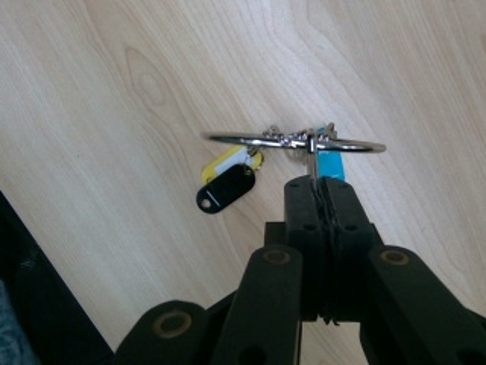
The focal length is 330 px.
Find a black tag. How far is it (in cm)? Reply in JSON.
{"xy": [234, 181], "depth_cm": 23.4}
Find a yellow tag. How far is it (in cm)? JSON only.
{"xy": [236, 155], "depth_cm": 23.5}
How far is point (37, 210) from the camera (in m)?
0.23
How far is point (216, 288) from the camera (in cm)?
24.7
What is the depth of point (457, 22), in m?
0.23
